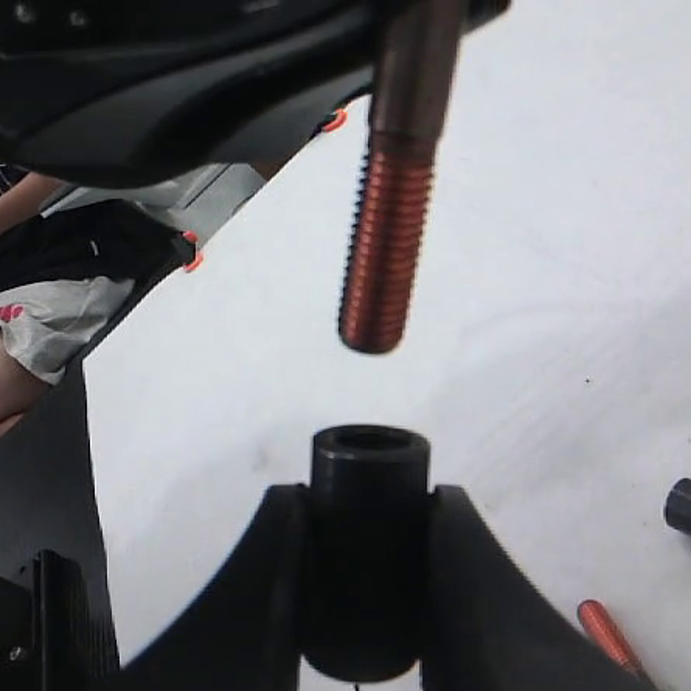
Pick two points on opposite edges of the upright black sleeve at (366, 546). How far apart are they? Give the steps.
Actual size ≈ 3.7 cm
Endpoints: (356, 683), (375, 426)
Size in pixels = √((375 - 356)² + (683 - 426)²) = 258 px
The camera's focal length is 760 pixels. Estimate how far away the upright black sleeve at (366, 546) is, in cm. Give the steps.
Depth = focal length × actual size / size in pixels = 760 × 3.7 / 258 = 10.9 cm
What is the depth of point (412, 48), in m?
0.087
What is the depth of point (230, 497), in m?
0.422
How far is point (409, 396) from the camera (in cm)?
38.3
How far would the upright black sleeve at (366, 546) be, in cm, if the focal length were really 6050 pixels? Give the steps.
Depth = focal length × actual size / size in pixels = 6050 × 3.7 / 258 = 86.8 cm
